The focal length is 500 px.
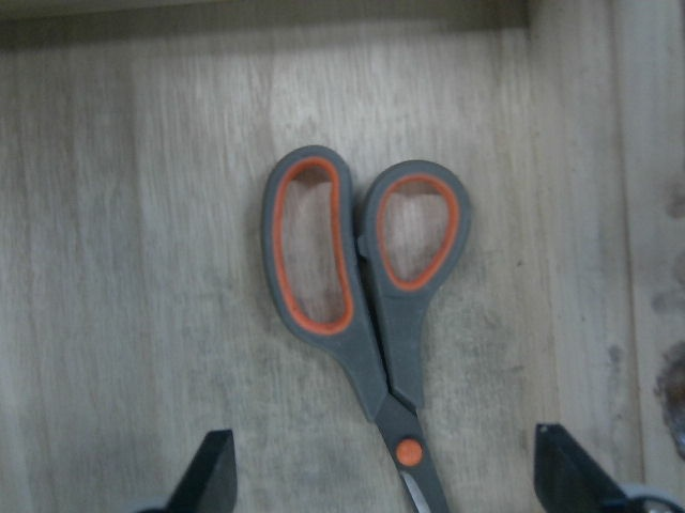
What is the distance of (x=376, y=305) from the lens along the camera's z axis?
0.611 feet

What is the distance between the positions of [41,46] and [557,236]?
203mm

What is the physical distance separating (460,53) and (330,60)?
50mm

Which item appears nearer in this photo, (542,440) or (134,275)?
(542,440)

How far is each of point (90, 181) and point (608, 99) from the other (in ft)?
0.597

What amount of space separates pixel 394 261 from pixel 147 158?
10.1 cm

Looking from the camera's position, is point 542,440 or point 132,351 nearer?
point 542,440

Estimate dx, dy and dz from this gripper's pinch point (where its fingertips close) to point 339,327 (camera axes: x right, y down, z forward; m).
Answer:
(-0.014, -0.032, 0.022)

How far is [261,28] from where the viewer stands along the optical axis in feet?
0.604

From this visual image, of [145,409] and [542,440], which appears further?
[145,409]

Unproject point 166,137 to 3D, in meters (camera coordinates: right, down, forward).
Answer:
(-0.066, -0.045, 0.184)

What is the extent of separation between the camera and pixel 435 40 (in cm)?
18.9

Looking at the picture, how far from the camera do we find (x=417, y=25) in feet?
0.619

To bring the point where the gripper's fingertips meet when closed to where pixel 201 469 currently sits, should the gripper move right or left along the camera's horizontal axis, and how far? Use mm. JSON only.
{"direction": "left", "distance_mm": 47}

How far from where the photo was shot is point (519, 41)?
0.632ft

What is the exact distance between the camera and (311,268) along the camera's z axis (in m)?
0.191

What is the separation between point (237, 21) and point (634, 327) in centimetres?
17.3

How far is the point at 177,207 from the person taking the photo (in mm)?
186

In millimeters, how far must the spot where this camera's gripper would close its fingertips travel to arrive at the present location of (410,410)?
34

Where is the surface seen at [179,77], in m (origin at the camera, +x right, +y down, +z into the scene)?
(-0.061, -0.067, 0.183)

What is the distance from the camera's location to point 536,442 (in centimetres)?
14.5

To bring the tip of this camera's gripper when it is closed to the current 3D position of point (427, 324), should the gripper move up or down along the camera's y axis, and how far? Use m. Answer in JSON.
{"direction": "up", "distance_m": 0.032}

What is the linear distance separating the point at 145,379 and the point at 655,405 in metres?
0.175

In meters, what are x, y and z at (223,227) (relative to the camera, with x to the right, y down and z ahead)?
(-0.045, -0.012, 0.187)

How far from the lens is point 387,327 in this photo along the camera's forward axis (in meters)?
0.183
